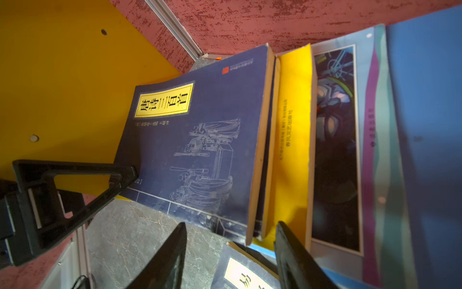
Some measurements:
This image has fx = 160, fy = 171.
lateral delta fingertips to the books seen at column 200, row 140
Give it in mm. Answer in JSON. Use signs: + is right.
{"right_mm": -21}
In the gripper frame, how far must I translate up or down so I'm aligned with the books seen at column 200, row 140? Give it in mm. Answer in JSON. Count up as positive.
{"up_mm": 28}
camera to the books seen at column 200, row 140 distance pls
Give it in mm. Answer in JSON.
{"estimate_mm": 133}
